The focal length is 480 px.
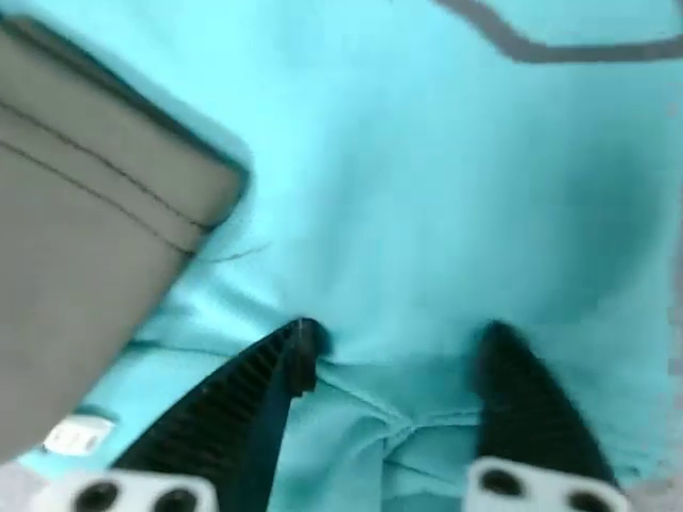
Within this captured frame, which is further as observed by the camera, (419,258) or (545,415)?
(419,258)

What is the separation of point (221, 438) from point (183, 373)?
0.06m

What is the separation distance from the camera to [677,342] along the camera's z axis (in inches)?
4.51

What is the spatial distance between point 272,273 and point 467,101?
6.2 centimetres

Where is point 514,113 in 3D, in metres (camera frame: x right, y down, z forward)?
(0.038, -0.028, 0.099)

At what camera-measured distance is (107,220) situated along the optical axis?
0.395ft

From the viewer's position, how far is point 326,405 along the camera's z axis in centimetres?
13.7

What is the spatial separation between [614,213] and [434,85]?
0.05 metres

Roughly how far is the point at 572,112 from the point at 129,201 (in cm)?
10.0

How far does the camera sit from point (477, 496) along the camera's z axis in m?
0.07

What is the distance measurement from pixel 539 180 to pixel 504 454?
5.7cm

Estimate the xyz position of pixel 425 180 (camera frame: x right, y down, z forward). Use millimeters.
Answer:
(22, -16, 110)

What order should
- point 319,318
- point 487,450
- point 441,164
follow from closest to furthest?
point 487,450
point 441,164
point 319,318

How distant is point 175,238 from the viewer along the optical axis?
0.401 feet

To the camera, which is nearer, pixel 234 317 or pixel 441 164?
pixel 441 164

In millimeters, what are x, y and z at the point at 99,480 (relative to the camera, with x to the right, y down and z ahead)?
(-35, 35, 75)

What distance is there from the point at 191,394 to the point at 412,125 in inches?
2.87

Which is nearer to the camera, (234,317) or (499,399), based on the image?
(499,399)

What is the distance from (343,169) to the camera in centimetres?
11.4

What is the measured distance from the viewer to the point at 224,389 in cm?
10.1

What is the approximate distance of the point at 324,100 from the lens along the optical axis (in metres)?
0.11

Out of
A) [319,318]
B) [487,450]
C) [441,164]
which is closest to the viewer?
[487,450]

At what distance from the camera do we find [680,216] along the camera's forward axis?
101 millimetres
